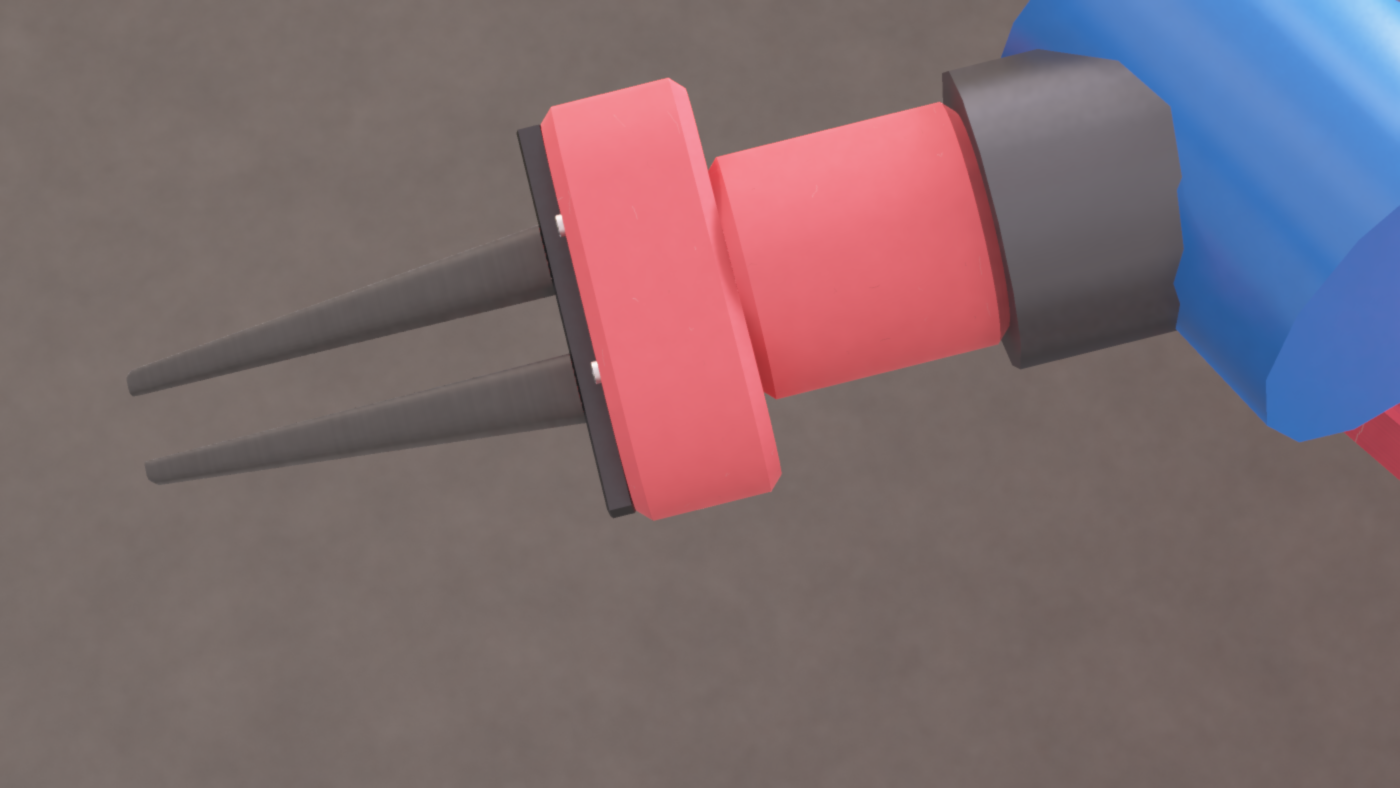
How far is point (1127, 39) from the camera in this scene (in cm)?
68.5

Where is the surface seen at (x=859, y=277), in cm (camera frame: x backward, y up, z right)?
(-68.3, 2.5, 3.5)

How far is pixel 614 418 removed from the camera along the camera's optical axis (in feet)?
2.236

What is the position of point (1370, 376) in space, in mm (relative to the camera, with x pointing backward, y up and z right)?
(-703, 4, 150)

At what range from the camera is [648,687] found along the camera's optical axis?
76.47 inches

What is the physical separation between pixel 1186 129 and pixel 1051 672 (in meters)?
1.302

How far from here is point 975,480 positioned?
6.680 feet

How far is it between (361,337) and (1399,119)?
0.764ft

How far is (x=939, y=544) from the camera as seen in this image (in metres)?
2.007

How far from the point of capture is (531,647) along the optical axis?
195.9 cm

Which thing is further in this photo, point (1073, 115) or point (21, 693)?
point (21, 693)

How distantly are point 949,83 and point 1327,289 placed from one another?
0.101 m

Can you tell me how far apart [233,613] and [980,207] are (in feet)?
4.420

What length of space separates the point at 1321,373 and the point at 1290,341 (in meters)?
0.025

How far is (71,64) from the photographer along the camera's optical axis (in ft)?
7.353

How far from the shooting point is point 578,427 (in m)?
2.058

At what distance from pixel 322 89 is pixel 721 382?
158.8cm

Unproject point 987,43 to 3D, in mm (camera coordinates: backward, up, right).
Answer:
(-2261, 252, 206)

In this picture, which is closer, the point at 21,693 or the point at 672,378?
the point at 672,378

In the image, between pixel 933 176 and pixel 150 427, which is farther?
pixel 150 427

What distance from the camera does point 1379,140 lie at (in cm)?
65.4
